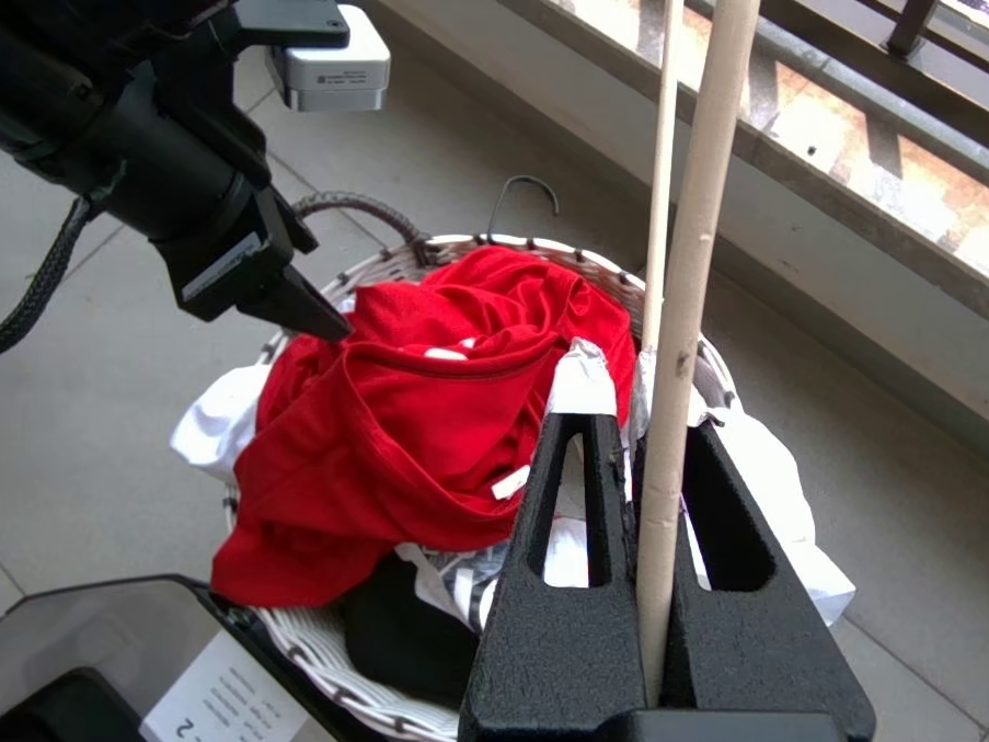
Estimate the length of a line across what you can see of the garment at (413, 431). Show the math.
Physical size ≈ 17.0 cm
Edges: (363, 287), (455, 551)
Size in the image = √((455 − 363)² + (551 − 287)²) = 280 px
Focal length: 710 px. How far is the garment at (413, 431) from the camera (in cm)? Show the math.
Depth = focal length × physical size ÷ size in the image = 710 × 17.0 ÷ 280 = 43.1 cm
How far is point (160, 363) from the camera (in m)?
0.912
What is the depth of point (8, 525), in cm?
86.0
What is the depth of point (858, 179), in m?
0.595
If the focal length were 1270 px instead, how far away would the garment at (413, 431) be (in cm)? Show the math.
Depth = focal length × physical size ÷ size in the image = 1270 × 17.0 ÷ 280 = 77.1 cm
